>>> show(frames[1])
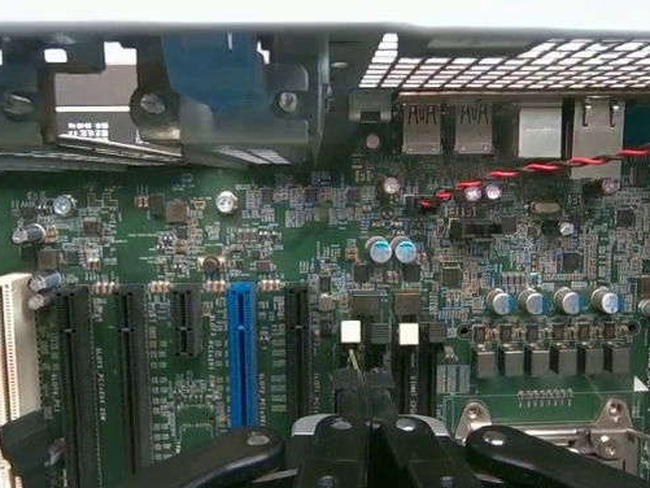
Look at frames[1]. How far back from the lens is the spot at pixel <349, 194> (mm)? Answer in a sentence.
The depth at the spot at pixel <349, 194> is 189 millimeters.
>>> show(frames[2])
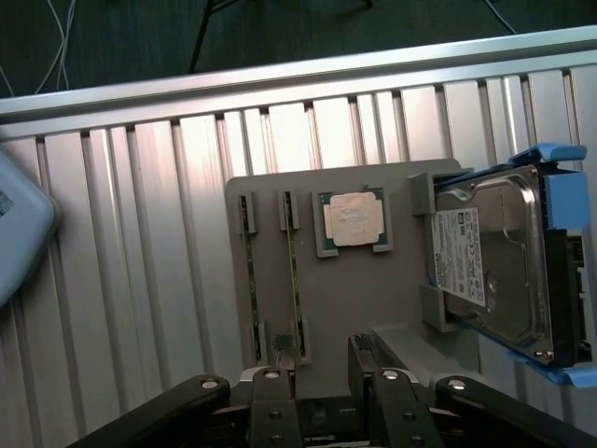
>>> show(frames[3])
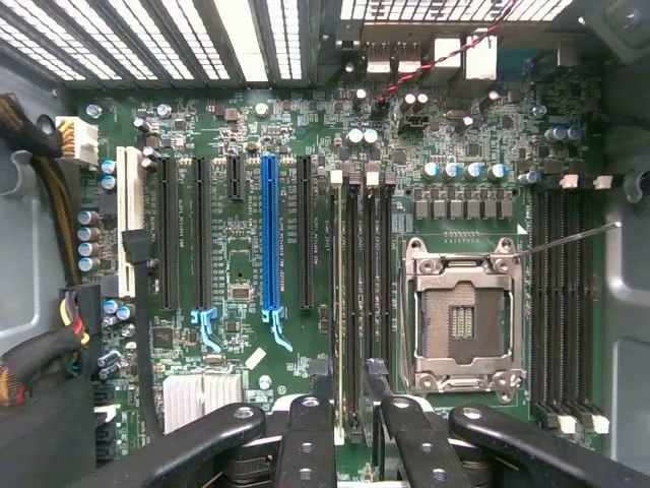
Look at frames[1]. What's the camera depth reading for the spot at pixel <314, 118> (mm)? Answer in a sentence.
Along the camera's viewing axis, the spot at pixel <314, 118> is 80 millimeters out.
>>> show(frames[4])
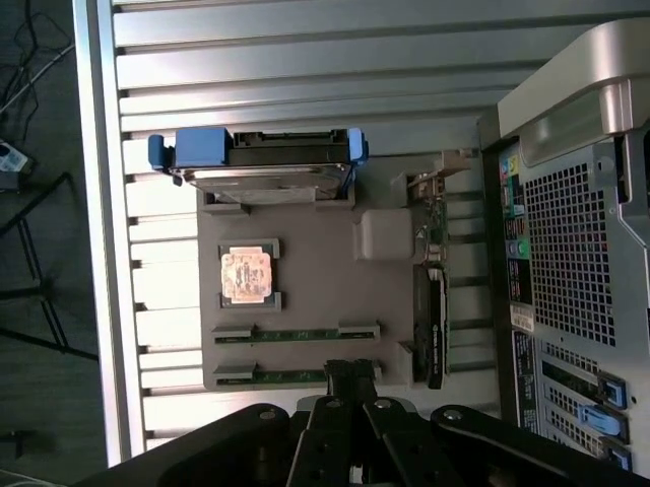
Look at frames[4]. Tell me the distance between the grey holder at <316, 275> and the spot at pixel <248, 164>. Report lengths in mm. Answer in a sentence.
The Euclidean distance from the grey holder at <316, 275> to the spot at pixel <248, 164> measures 165 millimeters.
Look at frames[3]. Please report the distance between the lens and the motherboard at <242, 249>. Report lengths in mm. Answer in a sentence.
Measured from the camera, the motherboard at <242, 249> is 244 millimeters away.
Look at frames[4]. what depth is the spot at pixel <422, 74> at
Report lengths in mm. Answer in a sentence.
In camera coordinates, the spot at pixel <422, 74> has a depth of 372 millimeters.
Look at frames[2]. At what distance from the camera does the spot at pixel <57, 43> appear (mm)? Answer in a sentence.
The distance from the camera to the spot at pixel <57, 43> comes out to 1165 millimeters.
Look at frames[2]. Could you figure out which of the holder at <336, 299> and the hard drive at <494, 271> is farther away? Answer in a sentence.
As for the holder at <336, 299> and the hard drive at <494, 271>, the farther away is the holder.
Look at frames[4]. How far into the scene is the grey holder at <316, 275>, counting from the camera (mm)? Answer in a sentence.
The camera sees the grey holder at <316, 275> at a depth of 361 millimeters.
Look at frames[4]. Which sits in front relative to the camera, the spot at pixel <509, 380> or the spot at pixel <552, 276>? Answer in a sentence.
Between the spot at pixel <509, 380> and the spot at pixel <552, 276>, the one closer to the camera is the spot at pixel <552, 276>.
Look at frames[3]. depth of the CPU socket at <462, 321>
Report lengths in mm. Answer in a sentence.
Judging by eye, the CPU socket at <462, 321> is 246 millimeters from the camera.
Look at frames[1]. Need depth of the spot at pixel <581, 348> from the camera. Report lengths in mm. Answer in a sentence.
The spot at pixel <581, 348> lies at roughly 194 millimeters from the camera.
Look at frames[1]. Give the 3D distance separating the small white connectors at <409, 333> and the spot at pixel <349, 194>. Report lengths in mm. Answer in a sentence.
The actual distance between the small white connectors at <409, 333> and the spot at pixel <349, 194> is close to 54 millimeters.
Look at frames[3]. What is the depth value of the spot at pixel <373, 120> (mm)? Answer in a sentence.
The spot at pixel <373, 120> lies at roughly 244 millimeters from the camera.
